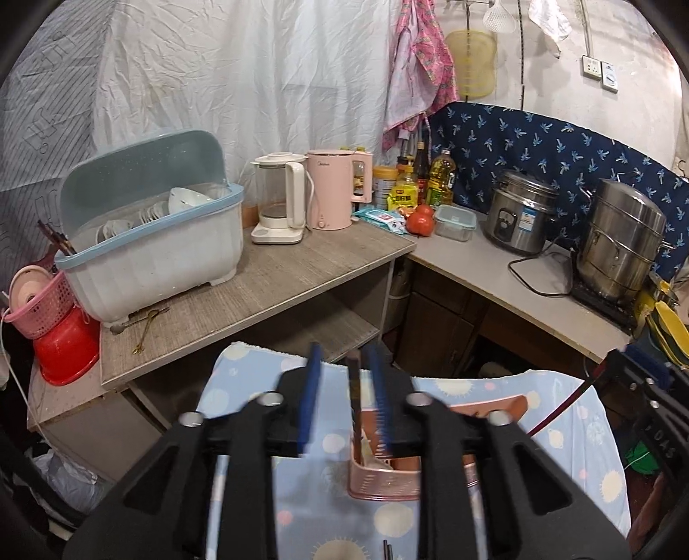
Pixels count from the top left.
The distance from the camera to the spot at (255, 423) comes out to 0.065 meters.
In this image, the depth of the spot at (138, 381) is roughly 0.376 meters.
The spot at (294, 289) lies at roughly 0.527 meters from the camera.
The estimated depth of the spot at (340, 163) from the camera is 0.688 meters.
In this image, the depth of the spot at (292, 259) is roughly 0.623 meters.
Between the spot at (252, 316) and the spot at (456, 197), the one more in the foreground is the spot at (252, 316).
